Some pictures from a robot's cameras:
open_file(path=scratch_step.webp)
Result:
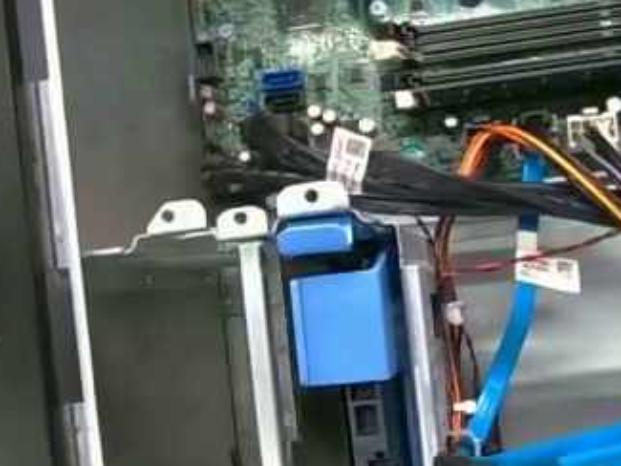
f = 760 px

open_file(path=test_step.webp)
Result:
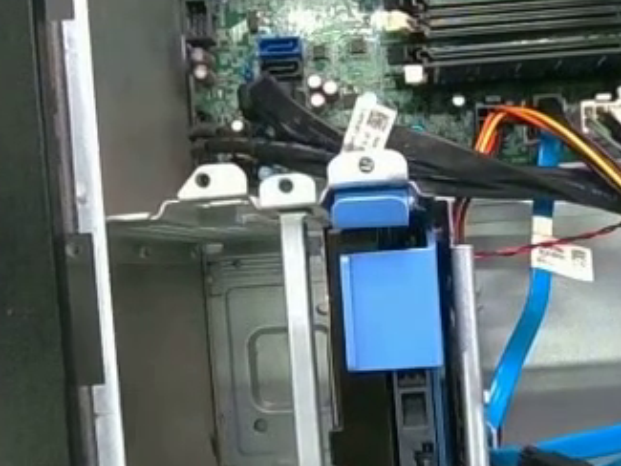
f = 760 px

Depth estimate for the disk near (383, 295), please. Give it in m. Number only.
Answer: 0.165
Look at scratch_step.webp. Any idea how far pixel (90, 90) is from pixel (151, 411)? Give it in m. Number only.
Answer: 0.104
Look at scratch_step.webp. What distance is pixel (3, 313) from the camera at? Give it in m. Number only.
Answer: 0.181
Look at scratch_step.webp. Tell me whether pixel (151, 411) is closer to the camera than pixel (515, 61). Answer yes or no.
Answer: yes
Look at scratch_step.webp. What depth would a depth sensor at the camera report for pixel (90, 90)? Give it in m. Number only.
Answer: 0.231
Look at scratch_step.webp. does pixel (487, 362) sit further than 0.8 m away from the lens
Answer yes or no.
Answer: no
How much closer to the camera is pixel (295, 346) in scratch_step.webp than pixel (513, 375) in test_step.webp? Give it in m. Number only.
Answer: 0.063
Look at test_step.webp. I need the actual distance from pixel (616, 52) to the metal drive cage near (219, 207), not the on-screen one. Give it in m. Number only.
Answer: 0.171
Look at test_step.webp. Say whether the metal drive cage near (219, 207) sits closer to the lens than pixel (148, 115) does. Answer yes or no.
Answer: yes
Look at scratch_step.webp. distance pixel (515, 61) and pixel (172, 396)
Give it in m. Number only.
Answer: 0.185
